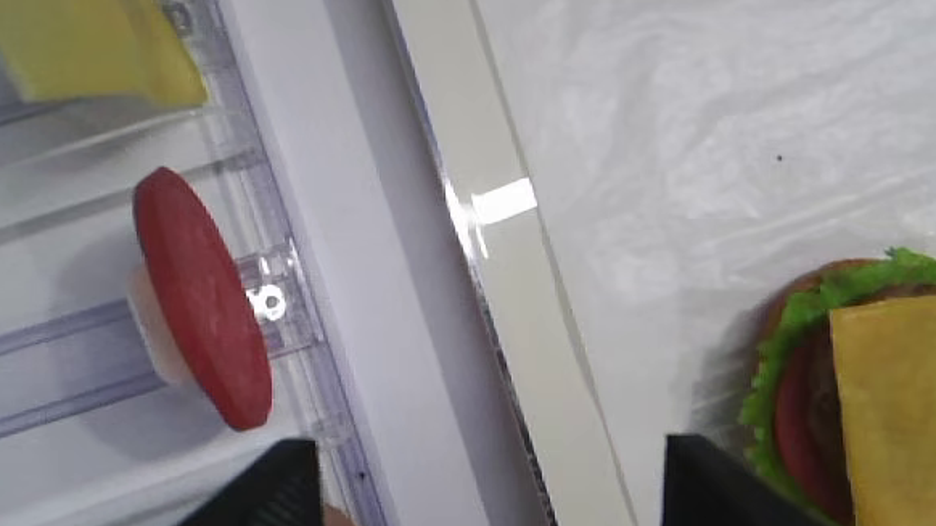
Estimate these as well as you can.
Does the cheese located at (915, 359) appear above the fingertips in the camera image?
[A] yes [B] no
[A] yes
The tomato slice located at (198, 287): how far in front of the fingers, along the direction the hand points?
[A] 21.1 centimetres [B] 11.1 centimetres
[B] 11.1 centimetres
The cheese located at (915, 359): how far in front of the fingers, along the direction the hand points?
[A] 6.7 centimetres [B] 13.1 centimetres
[B] 13.1 centimetres
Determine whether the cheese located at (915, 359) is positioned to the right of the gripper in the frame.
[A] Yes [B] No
[A] Yes
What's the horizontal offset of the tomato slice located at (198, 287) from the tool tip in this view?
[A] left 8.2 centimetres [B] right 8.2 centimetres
[A] left 8.2 centimetres
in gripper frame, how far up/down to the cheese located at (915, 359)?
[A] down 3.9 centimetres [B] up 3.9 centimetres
[A] down 3.9 centimetres
